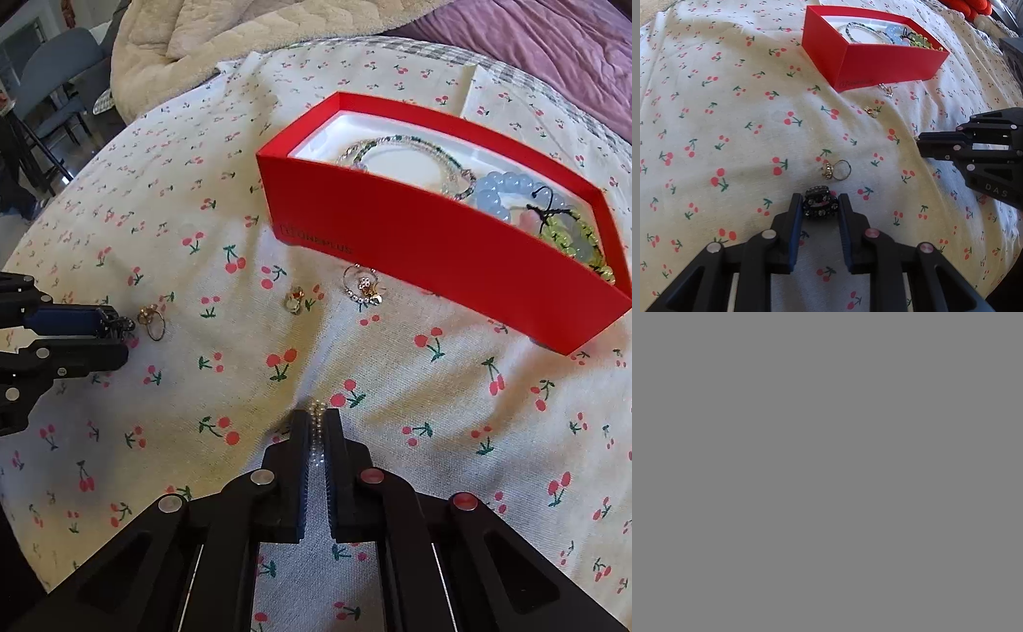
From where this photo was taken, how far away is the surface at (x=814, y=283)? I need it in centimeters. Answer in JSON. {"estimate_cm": 10.1}
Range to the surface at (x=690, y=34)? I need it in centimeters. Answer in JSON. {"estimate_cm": 16.6}
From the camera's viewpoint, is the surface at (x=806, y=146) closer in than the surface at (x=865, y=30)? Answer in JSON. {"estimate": true}
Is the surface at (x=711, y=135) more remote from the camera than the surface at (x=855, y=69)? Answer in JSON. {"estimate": false}
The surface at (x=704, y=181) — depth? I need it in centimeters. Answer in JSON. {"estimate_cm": 11.2}
